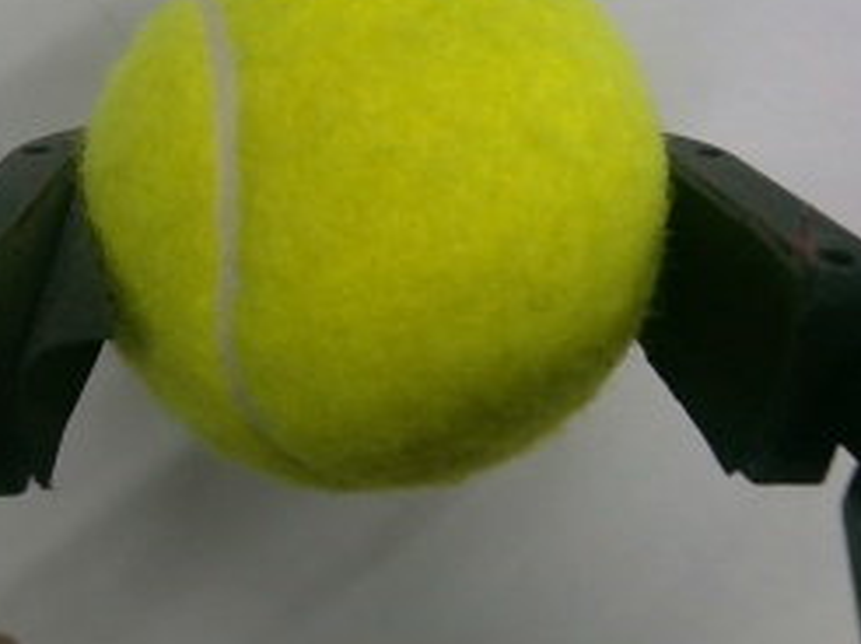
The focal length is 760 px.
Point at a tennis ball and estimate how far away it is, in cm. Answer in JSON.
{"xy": [376, 197], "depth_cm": 5.9}
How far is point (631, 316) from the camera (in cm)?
7.4
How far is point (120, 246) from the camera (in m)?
0.070
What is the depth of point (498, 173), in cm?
6.1
